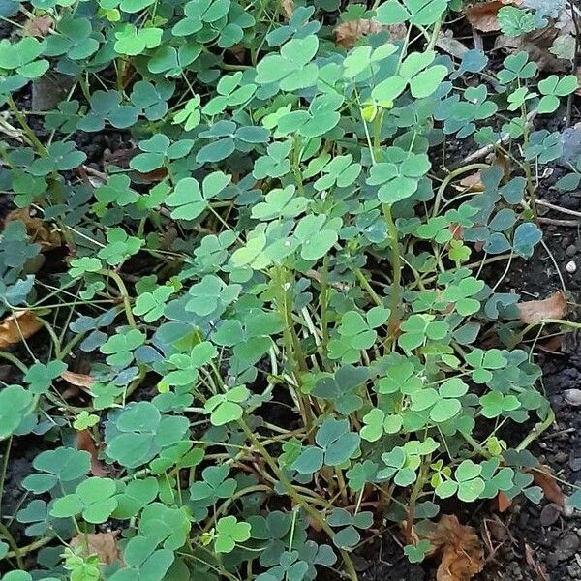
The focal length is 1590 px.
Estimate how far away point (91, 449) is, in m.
0.792
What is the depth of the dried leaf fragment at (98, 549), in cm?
74.9
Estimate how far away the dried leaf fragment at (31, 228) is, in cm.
86.9
